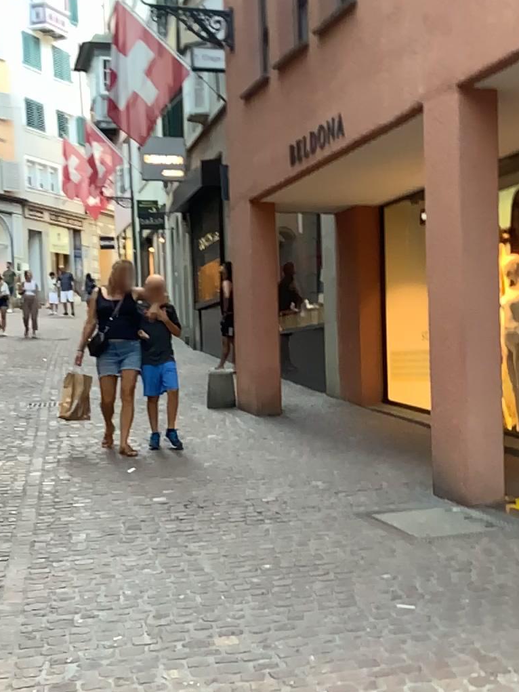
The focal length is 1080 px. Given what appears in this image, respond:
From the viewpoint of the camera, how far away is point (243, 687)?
3657 millimetres

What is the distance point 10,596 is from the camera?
4.85 meters

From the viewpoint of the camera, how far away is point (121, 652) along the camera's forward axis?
4081 millimetres

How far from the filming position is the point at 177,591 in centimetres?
485
